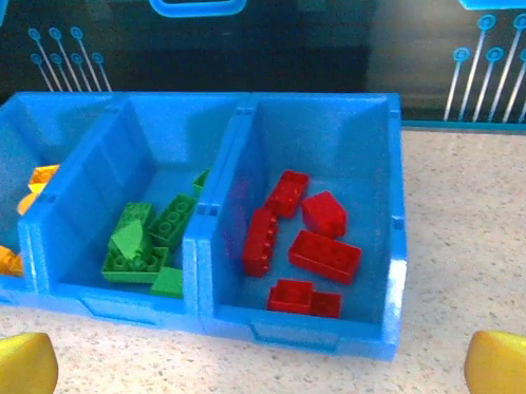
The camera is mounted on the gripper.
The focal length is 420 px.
**From the camera's view, does putting your hand on the right side of the red lego @ (330, 259) and pushing move the red lego @ (330, 259) toward the green lego @ (168, 228)?**
Yes.

**Taking x to grow rightward, would the offset dx = x_centre - x_object for the green lego @ (168, 228) be negative or positive?**
Positive.

